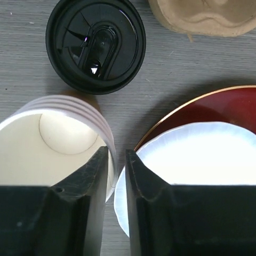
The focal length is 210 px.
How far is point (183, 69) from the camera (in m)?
0.249
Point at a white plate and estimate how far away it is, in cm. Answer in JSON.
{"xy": [209, 154], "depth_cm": 25.8}
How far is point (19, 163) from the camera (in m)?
0.169
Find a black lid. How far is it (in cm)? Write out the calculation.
Location: (96, 45)
Endpoints: (46, 47), (145, 47)
Apparent size = 145 - 46 = 99 px
True size ≈ 8.4 cm
Depth = focal length × true size / apparent size = 210 × 8.4 / 99 = 17.8 cm
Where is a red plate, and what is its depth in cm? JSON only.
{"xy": [247, 106], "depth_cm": 26.5}
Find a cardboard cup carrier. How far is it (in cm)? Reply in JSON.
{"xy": [209, 16], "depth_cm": 17.3}
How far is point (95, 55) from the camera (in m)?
0.173
